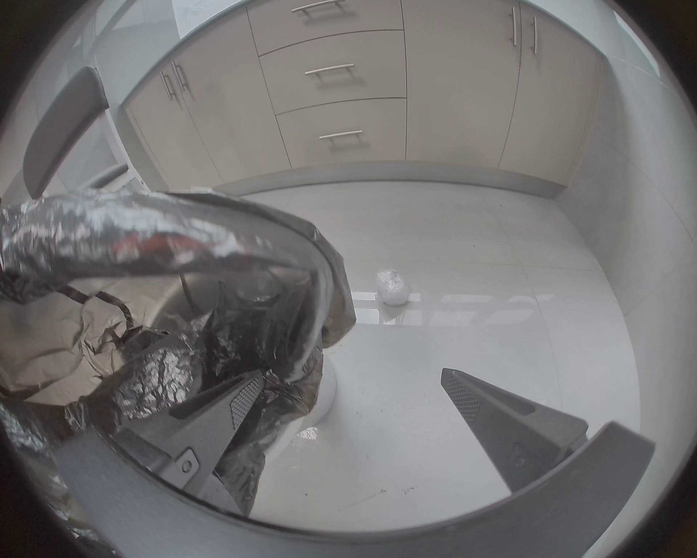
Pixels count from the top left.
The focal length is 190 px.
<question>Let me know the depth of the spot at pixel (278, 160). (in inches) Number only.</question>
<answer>25.9</answer>
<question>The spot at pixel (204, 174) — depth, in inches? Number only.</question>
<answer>27.6</answer>
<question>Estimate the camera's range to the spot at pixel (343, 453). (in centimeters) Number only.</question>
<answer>25.4</answer>
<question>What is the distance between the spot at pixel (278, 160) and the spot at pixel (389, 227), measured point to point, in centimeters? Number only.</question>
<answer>52.9</answer>
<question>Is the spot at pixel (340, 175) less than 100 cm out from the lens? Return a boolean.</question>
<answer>true</answer>
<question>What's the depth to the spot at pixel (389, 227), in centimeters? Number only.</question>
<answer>56.2</answer>
